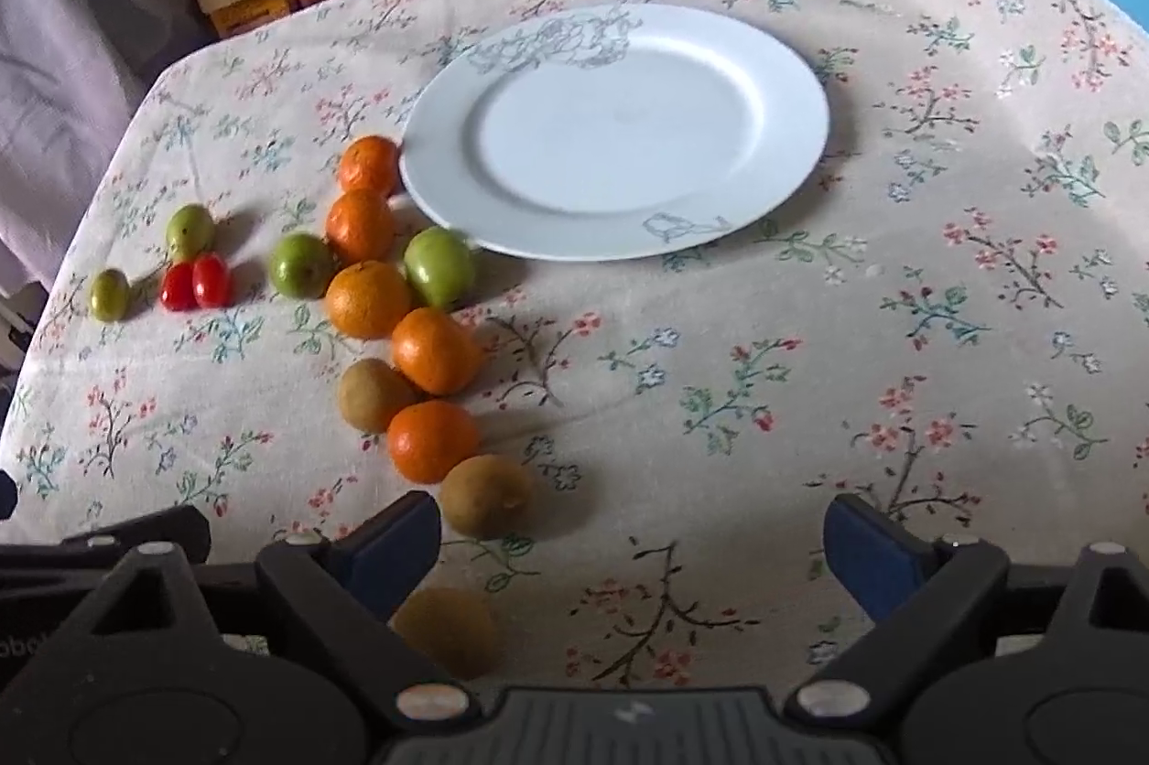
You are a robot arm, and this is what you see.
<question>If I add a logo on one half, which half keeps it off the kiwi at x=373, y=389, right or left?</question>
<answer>right</answer>
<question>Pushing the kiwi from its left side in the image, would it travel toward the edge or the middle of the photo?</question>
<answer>the middle</answer>
